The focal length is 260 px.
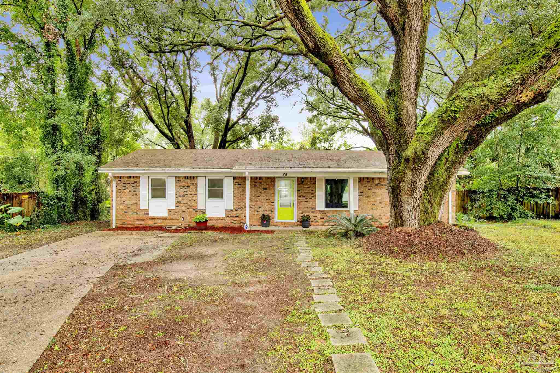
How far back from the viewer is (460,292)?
3.46m

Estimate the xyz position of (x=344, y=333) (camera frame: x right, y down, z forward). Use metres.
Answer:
(0.64, 1.47, 2.55)

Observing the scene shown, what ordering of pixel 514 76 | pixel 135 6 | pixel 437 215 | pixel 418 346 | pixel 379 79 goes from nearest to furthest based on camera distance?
pixel 418 346
pixel 514 76
pixel 437 215
pixel 135 6
pixel 379 79

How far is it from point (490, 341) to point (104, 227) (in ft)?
38.3

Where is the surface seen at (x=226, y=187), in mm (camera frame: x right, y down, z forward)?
(-2134, 44, 10242)

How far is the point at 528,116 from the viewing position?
11023 millimetres

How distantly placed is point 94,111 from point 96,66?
8.77ft

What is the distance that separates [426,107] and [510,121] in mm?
6468

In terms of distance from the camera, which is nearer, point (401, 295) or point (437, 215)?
point (401, 295)

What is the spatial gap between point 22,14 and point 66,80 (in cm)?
313

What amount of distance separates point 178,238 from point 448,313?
23.2ft

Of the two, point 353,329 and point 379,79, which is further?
point 379,79

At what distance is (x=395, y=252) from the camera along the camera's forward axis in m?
5.38

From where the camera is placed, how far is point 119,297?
3.53 meters

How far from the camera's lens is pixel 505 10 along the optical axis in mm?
7129

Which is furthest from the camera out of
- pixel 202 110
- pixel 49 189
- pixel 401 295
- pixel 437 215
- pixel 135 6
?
pixel 202 110

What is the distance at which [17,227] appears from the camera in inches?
359

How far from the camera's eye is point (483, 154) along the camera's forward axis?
12492mm

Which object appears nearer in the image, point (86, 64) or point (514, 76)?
point (514, 76)

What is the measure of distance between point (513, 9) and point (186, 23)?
9.54m

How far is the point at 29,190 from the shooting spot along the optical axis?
1091 centimetres

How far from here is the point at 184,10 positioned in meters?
9.68

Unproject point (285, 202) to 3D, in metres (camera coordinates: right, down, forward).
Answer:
(0.24, 0.65, 10.34)
